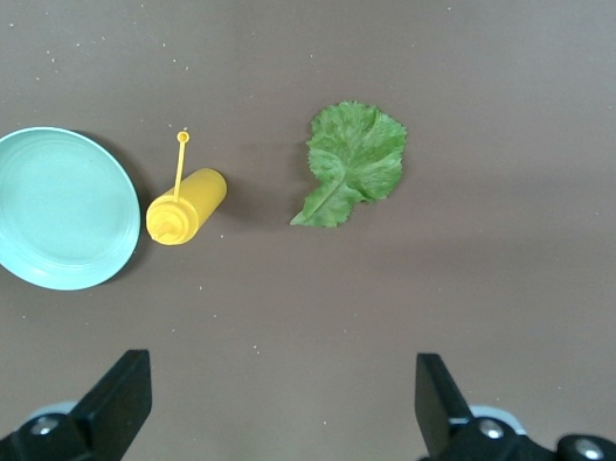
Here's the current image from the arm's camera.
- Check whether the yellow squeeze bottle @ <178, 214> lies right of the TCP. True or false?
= false
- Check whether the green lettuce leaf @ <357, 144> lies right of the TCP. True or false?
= true
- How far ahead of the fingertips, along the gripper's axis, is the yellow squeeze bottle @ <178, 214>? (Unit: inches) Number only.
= 9.5
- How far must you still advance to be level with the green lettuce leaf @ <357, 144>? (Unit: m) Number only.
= 0.371
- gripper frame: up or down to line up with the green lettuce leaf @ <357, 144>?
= up
